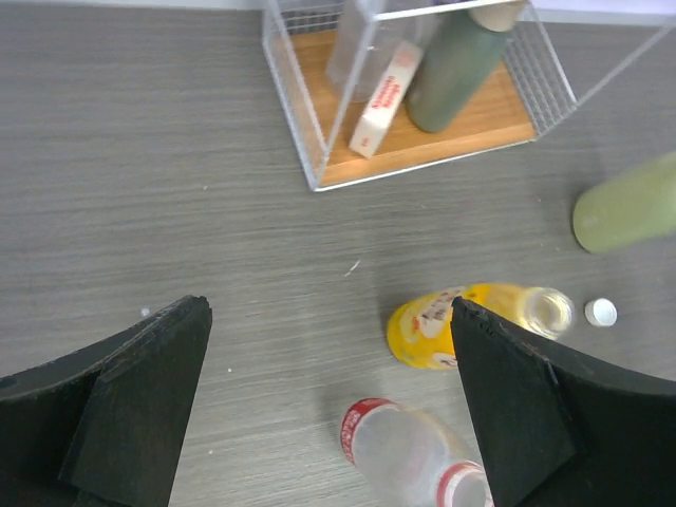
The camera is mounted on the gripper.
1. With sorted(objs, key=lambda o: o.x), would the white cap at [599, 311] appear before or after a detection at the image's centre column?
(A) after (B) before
(A)
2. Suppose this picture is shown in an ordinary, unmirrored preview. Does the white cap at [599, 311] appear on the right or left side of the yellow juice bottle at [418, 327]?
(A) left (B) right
(B)
